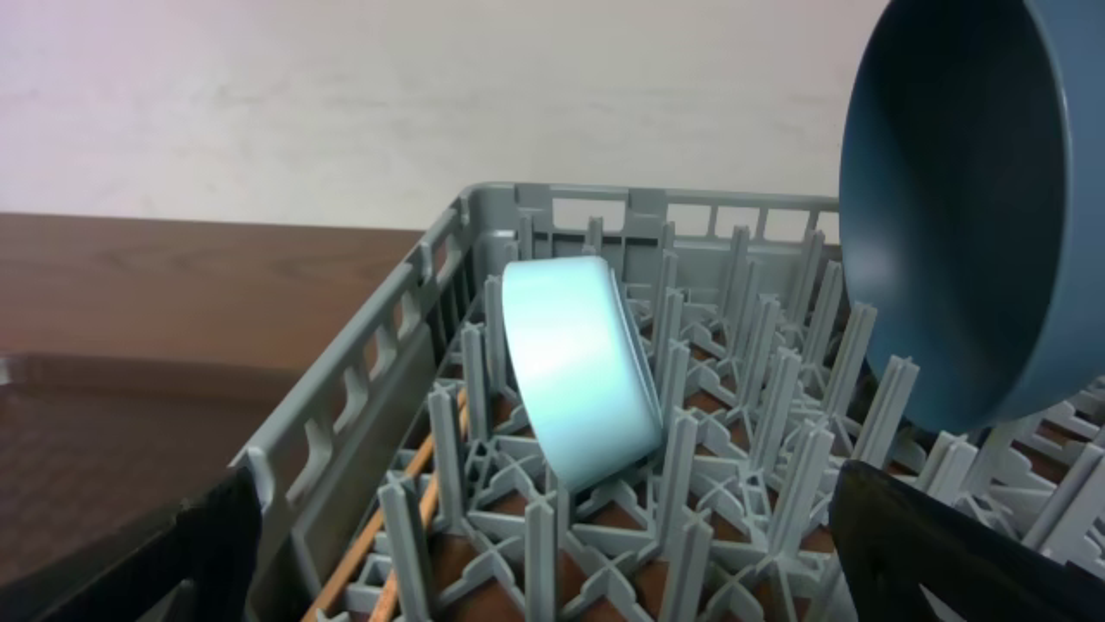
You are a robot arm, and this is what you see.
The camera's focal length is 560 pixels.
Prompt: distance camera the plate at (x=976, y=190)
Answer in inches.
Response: about 10.9 in

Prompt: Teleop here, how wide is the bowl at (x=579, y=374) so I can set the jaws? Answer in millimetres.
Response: about 56 mm

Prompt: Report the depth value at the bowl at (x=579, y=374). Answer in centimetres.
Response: about 23.0 cm

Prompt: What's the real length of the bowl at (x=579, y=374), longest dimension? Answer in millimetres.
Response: about 103 mm

